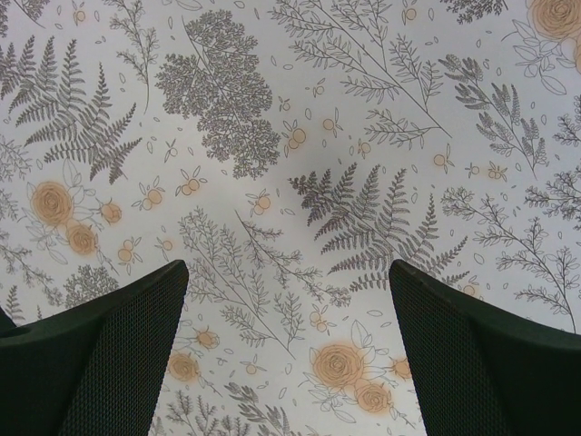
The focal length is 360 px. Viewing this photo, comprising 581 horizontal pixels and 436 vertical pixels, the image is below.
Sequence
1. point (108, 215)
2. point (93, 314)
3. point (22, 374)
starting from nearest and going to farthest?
1. point (22, 374)
2. point (93, 314)
3. point (108, 215)

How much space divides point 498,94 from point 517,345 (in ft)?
0.815

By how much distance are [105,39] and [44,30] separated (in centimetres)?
5.4

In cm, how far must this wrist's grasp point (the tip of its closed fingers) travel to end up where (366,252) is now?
15.1

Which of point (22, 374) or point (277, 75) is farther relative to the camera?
point (277, 75)

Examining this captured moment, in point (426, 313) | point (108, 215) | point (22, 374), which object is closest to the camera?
point (22, 374)

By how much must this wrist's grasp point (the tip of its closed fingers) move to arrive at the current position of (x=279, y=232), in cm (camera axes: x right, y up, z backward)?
(-0.8, 1.1, -14.4)

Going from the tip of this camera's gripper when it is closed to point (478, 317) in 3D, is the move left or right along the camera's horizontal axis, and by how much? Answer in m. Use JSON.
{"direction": "right", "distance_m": 0.047}

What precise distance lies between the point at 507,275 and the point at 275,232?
7.28 inches

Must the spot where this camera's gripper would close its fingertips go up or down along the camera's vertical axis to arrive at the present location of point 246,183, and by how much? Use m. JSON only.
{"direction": "up", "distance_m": 0.051}

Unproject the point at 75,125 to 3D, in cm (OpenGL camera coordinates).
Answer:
(-18.3, 8.2, -30.1)

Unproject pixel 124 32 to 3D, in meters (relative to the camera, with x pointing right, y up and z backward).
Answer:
(-0.133, 0.152, -0.283)

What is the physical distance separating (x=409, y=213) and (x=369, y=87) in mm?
100

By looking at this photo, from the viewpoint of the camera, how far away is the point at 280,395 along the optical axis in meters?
0.317

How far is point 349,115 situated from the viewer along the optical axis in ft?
0.891

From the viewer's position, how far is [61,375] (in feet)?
0.225

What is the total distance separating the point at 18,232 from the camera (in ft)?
1.062

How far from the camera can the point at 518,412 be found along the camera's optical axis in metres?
0.066

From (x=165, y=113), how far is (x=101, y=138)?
0.062m

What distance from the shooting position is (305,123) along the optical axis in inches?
10.89

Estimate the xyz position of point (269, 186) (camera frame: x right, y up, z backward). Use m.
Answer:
(-0.017, 0.028, -0.288)

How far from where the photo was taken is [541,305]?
0.905 ft

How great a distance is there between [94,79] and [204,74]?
3.73 inches

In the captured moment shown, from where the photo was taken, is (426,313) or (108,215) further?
(108,215)

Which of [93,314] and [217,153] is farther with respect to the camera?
[217,153]

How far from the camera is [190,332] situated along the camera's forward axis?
1.043 ft

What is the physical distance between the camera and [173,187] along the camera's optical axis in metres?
0.298
